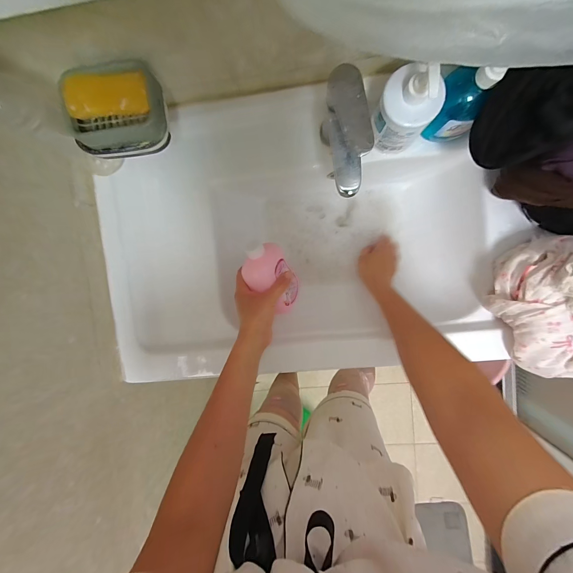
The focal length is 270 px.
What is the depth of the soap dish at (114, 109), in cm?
37.6
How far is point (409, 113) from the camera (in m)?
0.351
